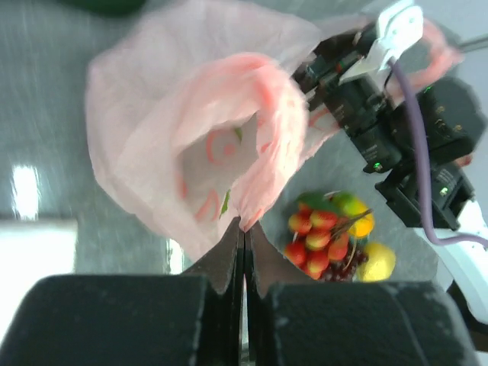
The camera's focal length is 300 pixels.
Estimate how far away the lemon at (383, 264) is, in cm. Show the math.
True span ≈ 5.7 cm
Edge pixels: (367, 260), (394, 268)
Span in the image = sqrt((394 - 367)^2 + (268 - 260)^2) = 28 px
Depth = focal length * true span / span in the image = 300 * 5.7 / 28 = 61.1 cm
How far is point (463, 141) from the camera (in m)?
0.259
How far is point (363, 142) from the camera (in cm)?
32.9
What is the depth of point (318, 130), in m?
0.359
